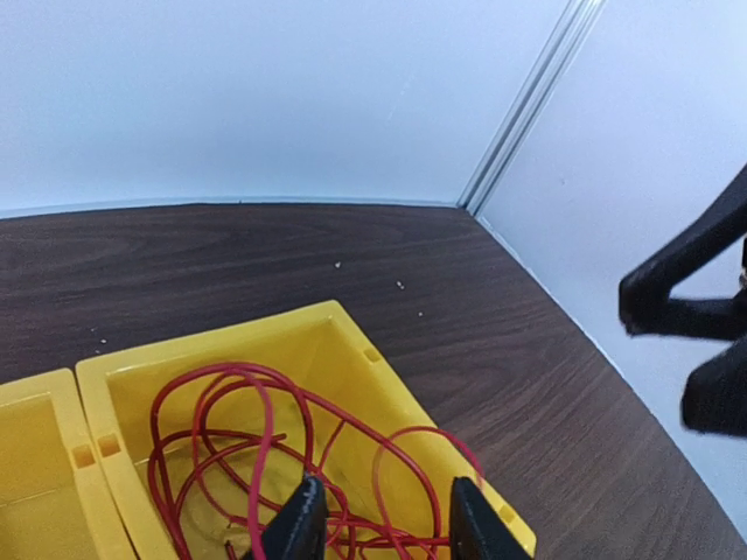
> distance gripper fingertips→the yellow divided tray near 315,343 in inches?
About 3.8 in.
